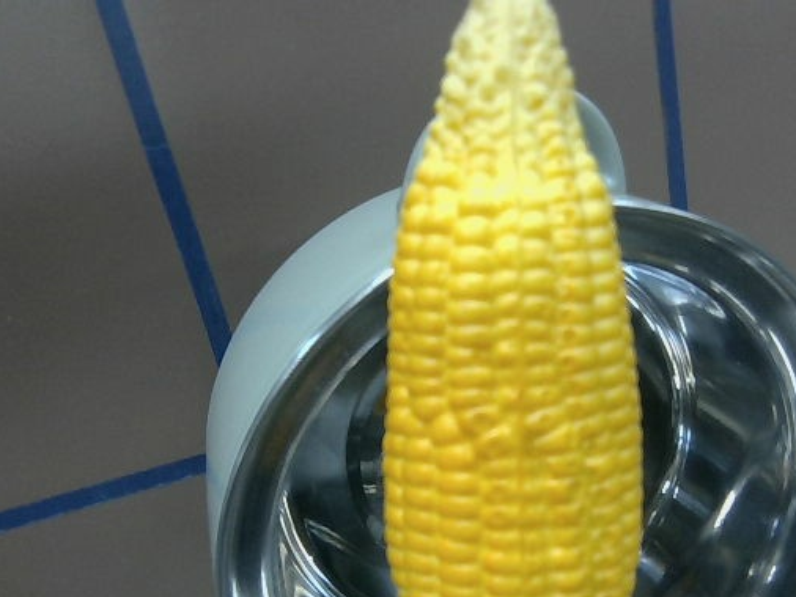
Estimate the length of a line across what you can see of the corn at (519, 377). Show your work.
Actual size ≈ 4.2 cm
Opposite edges: (389, 377), (636, 377)
Size in the image = 636 − 389 = 247 px
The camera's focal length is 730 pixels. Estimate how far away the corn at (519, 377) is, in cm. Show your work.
Distance from the camera = focal length × actual size ÷ size in the image = 730 × 4.2 ÷ 247 = 12.4 cm
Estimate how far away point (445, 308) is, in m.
0.113
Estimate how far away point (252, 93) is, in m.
0.305
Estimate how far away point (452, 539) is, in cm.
12.4
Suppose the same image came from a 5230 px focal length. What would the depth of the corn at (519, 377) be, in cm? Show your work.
Distance from the camera = focal length × actual size ÷ size in the image = 5230 × 4.2 ÷ 247 = 88.9 cm
